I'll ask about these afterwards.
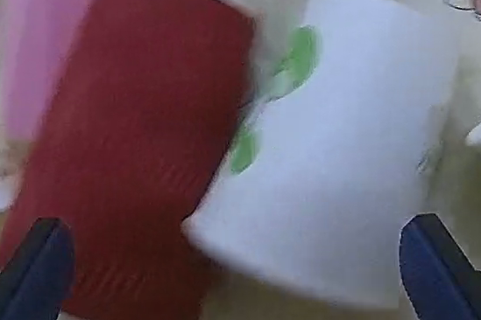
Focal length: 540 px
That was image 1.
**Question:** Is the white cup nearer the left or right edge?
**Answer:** right

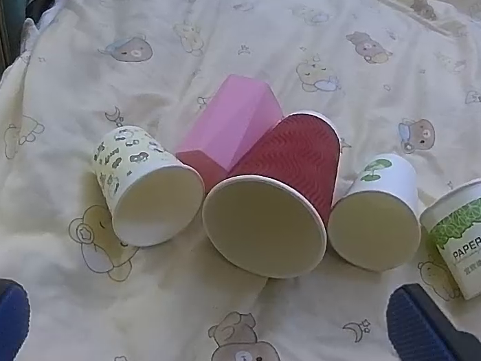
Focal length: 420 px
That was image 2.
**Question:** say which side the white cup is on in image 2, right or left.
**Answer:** left

